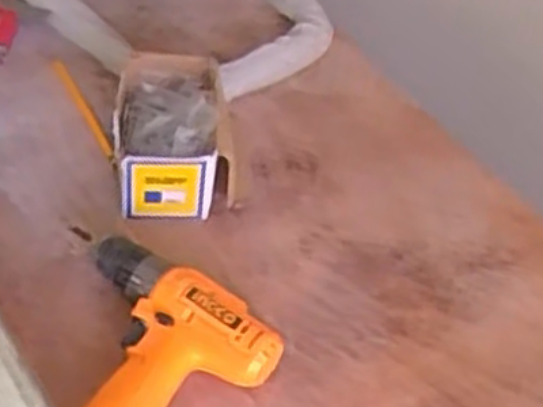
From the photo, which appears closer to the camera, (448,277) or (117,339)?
(117,339)

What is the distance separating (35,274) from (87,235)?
0.189 feet

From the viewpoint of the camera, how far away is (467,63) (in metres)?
1.563

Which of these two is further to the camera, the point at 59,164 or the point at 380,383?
the point at 59,164

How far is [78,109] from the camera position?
0.972 m

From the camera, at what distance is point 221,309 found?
77.5 centimetres

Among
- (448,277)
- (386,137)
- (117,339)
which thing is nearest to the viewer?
(117,339)

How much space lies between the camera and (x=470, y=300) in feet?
2.798

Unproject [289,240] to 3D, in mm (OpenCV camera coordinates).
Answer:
(17, 35, 888)

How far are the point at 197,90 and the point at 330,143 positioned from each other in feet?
0.510

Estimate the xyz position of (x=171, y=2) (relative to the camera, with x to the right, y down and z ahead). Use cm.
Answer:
(-11.8, -23.8, 112.1)

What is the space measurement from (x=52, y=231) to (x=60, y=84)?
0.188 metres

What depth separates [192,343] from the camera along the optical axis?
76.2 cm

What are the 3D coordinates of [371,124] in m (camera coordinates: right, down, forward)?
(0.102, -0.081, 0.981)

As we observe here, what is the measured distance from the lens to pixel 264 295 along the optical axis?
2.782 feet

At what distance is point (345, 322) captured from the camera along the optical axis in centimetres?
83.4

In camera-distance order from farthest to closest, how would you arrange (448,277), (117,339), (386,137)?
(386,137) > (448,277) > (117,339)

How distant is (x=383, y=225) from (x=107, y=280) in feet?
0.871

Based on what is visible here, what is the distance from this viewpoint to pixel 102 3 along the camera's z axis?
1.072m

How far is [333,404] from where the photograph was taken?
2.560 ft

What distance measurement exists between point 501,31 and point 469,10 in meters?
0.060

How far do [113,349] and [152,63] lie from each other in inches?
11.40

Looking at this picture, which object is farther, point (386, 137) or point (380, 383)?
point (386, 137)
